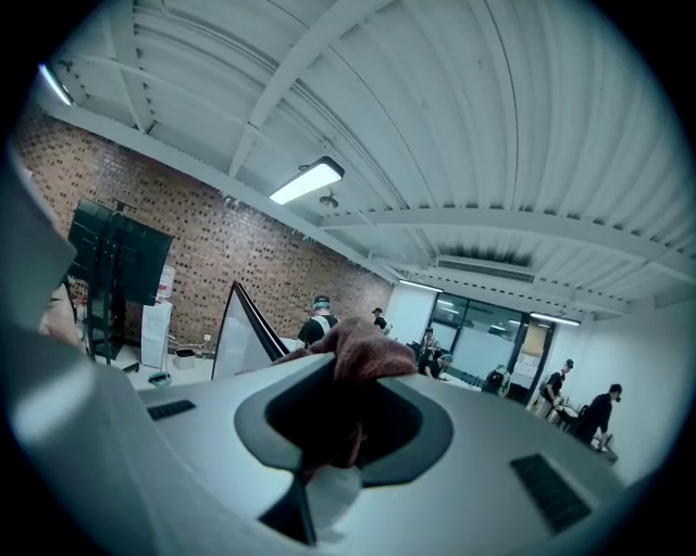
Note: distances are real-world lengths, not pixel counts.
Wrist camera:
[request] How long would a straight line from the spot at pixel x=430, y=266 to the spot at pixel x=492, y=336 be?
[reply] approx. 2.94 m
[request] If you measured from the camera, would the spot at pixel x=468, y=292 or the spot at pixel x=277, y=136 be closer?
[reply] the spot at pixel x=277, y=136
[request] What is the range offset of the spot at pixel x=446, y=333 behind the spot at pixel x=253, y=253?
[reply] approx. 1.77 m
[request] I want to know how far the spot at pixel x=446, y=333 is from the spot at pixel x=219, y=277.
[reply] approx. 5.26 m
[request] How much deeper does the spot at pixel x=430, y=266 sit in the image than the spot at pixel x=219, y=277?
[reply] approx. 0.61 m
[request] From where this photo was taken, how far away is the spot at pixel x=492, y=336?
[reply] approx. 3.23 m
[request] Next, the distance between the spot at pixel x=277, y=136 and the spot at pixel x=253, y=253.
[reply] approx. 1.62 m
